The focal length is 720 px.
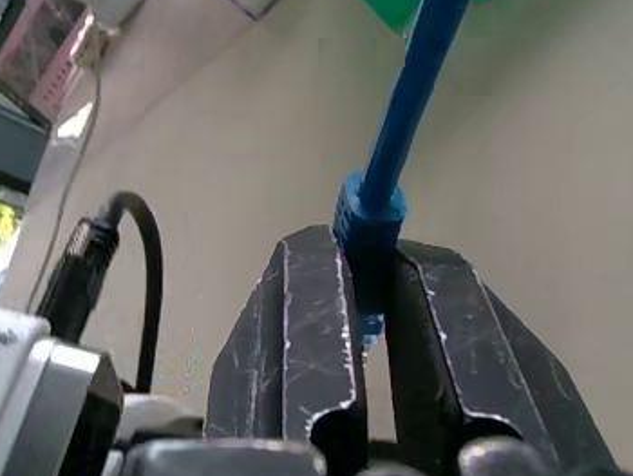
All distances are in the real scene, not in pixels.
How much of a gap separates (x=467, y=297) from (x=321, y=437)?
2.6cm

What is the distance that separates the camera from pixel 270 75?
37.7cm

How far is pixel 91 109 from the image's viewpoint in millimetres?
692

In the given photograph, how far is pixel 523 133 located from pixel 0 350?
0.508ft

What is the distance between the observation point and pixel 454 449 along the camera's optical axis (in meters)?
0.065

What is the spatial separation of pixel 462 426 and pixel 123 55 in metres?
0.659

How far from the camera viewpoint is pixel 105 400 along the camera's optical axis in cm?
13.5

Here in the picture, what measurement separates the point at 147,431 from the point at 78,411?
0.051 metres

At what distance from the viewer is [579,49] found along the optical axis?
0.207 meters

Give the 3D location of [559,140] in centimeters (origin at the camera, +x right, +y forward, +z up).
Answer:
(6.8, 20.0, 2.7)

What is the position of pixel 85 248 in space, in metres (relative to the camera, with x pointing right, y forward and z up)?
(-0.053, 0.163, -0.003)

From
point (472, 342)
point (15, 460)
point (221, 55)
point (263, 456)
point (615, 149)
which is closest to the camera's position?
point (263, 456)

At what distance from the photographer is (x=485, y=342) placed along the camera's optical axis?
0.073 meters

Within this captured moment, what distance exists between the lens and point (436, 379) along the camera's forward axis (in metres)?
0.069

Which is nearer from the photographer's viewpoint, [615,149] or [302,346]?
[302,346]

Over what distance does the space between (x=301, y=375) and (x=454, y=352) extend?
0.016 meters

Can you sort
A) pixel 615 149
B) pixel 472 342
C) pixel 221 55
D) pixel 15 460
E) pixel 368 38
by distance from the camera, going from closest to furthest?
1. pixel 472 342
2. pixel 15 460
3. pixel 615 149
4. pixel 368 38
5. pixel 221 55

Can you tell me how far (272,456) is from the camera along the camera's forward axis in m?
0.051

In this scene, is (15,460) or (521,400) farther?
(15,460)

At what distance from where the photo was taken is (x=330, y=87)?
31.8cm

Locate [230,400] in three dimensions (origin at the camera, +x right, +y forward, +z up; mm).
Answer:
(-8, 67, -15)

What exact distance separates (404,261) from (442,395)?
0.026 m

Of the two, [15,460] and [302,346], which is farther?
[15,460]
